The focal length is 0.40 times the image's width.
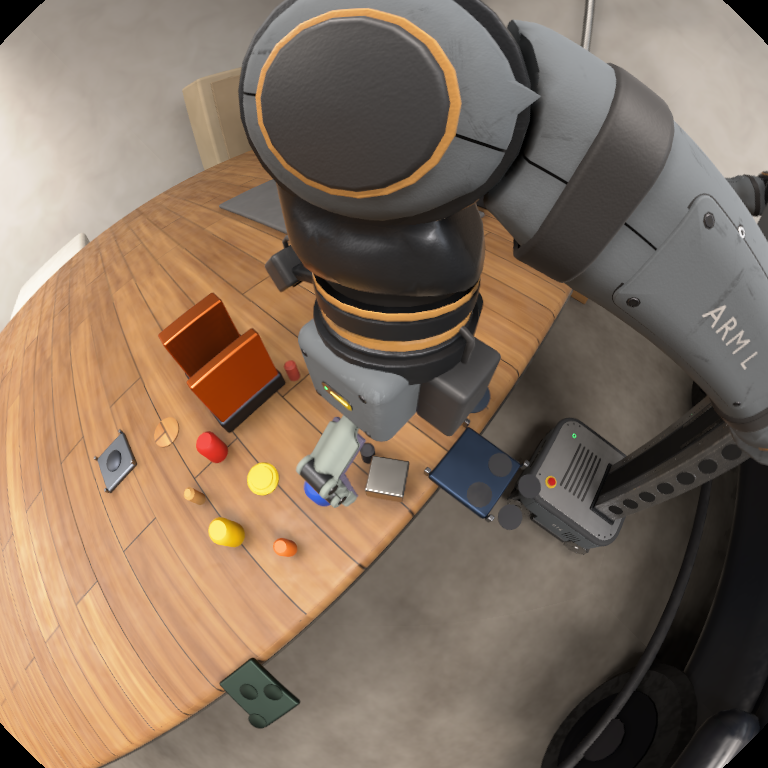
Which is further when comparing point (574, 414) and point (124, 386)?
point (574, 414)

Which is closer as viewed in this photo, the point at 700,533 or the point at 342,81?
the point at 342,81

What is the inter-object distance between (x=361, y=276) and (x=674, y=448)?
973mm

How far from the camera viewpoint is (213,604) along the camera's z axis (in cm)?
30.3

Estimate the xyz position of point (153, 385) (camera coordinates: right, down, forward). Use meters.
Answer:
(-0.467, 0.003, 0.504)

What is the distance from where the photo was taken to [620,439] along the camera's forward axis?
1.28m

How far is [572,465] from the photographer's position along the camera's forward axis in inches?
39.01

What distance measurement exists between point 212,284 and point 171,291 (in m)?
0.14

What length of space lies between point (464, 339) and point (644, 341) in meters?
2.42

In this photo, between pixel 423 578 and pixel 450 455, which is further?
pixel 423 578

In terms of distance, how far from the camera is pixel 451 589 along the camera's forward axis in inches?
38.86

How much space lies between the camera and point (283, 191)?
69 millimetres

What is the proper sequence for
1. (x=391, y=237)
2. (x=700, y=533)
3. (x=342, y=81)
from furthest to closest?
(x=700, y=533), (x=391, y=237), (x=342, y=81)

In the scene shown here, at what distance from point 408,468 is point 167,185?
136.29 inches

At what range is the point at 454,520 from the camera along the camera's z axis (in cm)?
114.1

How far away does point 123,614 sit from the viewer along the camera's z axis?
0.871ft

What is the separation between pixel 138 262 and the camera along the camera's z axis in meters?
0.80

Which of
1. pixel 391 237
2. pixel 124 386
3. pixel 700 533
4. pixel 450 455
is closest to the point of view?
pixel 391 237

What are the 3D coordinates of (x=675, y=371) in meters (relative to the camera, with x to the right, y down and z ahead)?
(2.081, -0.089, 1.505)

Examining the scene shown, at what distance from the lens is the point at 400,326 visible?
9.3 centimetres

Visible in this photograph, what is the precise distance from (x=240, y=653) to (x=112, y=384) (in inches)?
23.85

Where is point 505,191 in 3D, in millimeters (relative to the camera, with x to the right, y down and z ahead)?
(26, -41, 53)

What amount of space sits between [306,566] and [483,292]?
596mm
